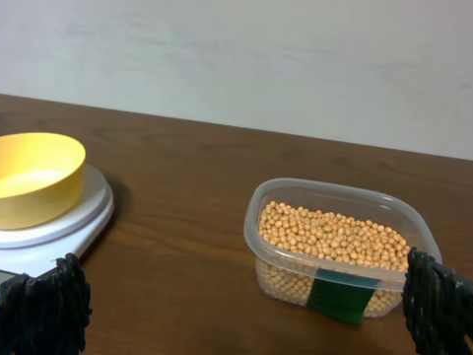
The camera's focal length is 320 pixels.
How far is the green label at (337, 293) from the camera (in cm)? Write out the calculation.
Physical size ≈ 4.6 cm
Endpoints: (312, 285), (366, 303)
Size in the image = √((366 − 312)² + (303 − 285)²) = 57 px
Depth = focal length × physical size / size in the image = 320 × 4.6 / 57 = 25.8 cm
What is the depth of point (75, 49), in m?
0.591
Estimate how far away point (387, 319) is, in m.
0.283
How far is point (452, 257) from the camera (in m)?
0.355
